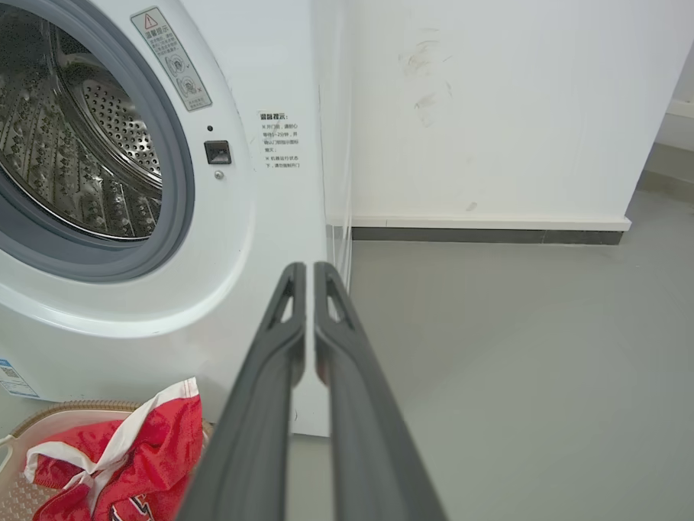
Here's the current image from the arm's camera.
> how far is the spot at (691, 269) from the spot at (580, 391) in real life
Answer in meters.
About 0.520 metres, straight-line.
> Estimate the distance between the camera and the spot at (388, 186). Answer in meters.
Somewhere near 0.993 metres.
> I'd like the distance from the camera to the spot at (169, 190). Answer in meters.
0.360 metres from the camera.
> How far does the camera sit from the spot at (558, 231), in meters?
Looks like 1.013 metres.
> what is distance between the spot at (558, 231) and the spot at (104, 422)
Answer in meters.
It's about 1.064 metres.
